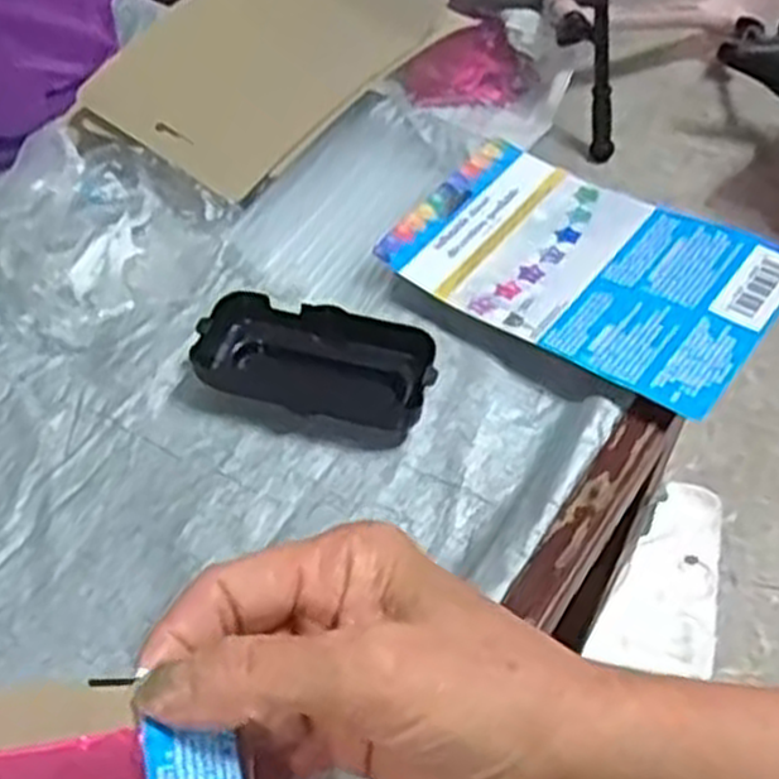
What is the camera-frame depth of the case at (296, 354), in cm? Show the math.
Edge pixels: (196, 325), (429, 386)
Physical span across the line of sight ≈ 11.4 cm
Apparent span = √((429 − 196)² + (386 − 325)²) = 241 px
Focal length ≈ 1010 px
Depth = focal length × physical span / apparent span = 1010 × 11.4 / 241 = 47.8 cm
